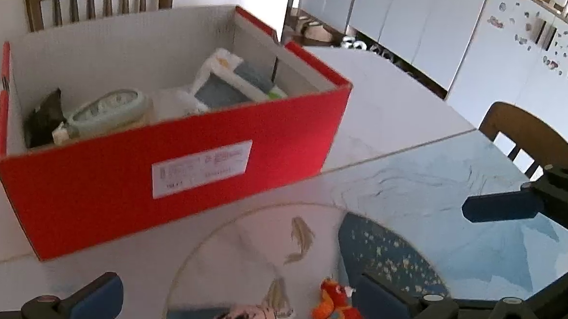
1. What distance separates the red box near (x=86, y=192) from the camera?
9.0 inches.
2. From this vantage point, how far off is the small red plush horse near (x=334, y=315)?
9.5 inches.
3. Measure longest side of the white label near (x=177, y=175).
3.1 inches.
